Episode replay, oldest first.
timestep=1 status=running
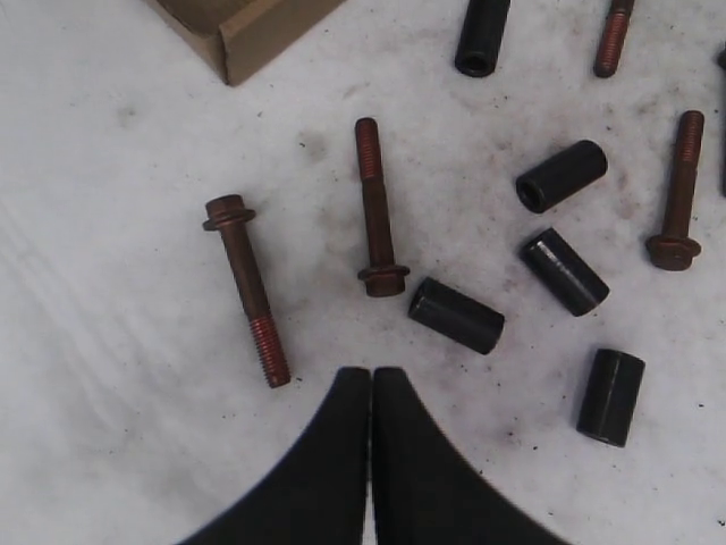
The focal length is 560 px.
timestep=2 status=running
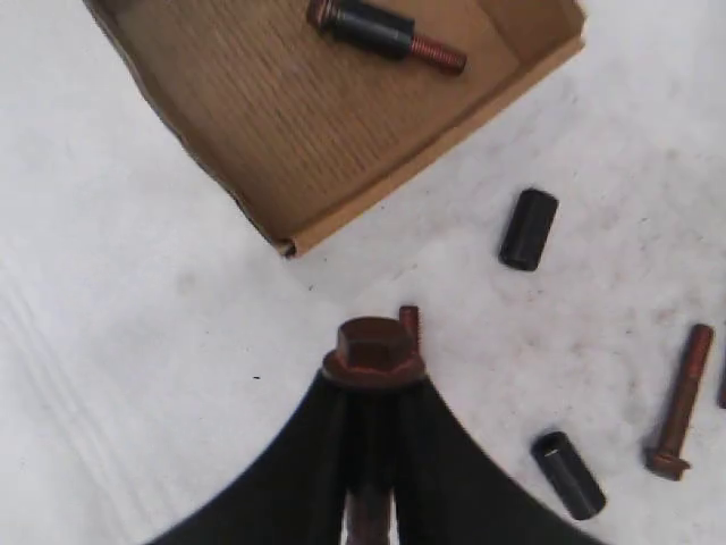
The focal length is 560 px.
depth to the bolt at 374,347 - 4.0 in
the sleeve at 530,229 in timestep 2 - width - 0.7 in
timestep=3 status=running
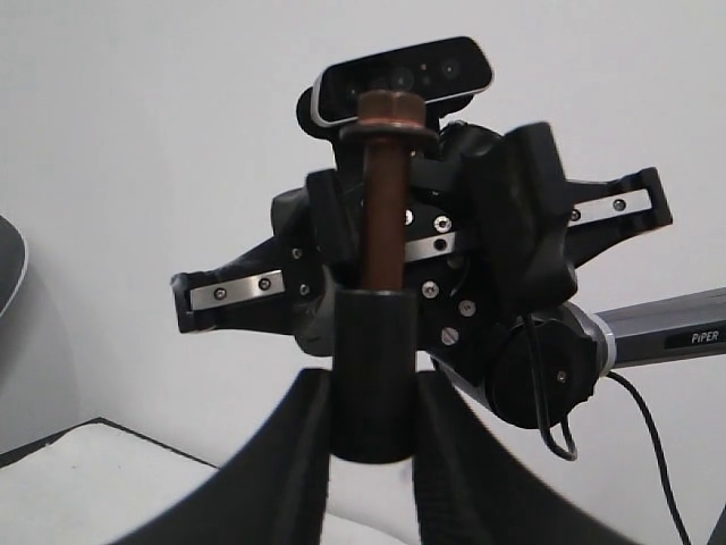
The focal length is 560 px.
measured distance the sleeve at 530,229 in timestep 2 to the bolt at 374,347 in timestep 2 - 6.6 in
